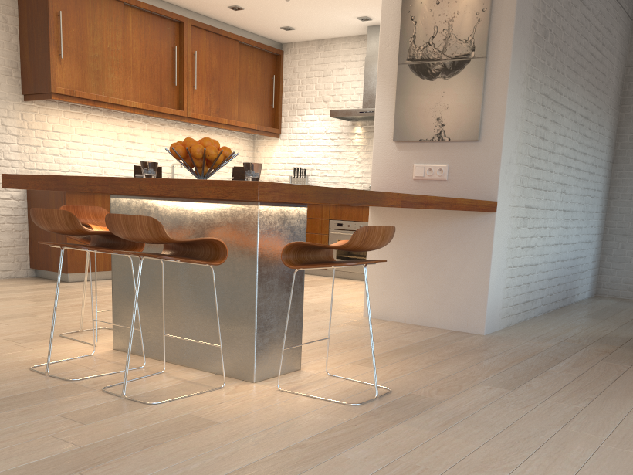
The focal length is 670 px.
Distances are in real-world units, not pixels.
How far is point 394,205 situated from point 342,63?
5.46 meters

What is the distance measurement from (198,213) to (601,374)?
232cm

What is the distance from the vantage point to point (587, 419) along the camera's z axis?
2774 millimetres

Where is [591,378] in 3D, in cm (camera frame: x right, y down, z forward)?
(148, 75, 351)

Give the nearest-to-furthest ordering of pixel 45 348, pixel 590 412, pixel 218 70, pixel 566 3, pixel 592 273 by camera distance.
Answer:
1. pixel 590 412
2. pixel 45 348
3. pixel 566 3
4. pixel 592 273
5. pixel 218 70

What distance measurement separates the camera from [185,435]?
7.80ft

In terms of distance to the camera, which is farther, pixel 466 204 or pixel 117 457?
pixel 466 204

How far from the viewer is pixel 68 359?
3.42m

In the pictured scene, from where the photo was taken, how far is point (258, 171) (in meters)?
3.18

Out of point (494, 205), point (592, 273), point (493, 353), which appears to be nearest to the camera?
point (493, 353)

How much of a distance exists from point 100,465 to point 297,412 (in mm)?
874

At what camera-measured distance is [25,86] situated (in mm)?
6589

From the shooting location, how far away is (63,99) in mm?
6490

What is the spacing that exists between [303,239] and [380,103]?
206 centimetres

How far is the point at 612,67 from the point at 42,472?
650cm

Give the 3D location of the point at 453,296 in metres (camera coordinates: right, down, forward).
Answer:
(0.98, 0.42, 4.78)

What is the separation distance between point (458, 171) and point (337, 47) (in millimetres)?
4283

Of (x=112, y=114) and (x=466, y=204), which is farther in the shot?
(x=112, y=114)

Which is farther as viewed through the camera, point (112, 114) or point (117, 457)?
point (112, 114)

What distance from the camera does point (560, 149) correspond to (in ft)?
18.6

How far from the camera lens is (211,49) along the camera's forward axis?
26.4 feet

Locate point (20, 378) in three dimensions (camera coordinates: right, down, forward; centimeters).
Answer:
(-135, 64, 303)

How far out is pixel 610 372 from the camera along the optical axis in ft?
12.0
